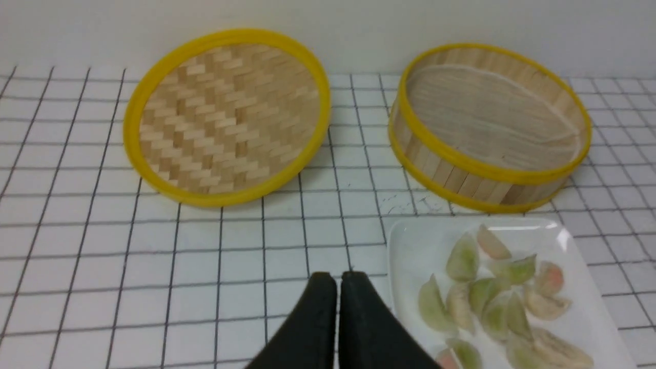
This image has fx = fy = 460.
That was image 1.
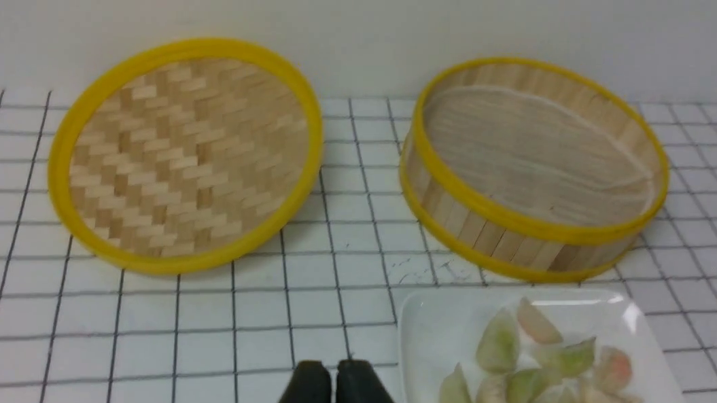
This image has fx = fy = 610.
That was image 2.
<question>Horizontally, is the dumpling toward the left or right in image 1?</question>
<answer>right</answer>
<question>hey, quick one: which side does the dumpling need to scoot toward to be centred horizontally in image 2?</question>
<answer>left</answer>
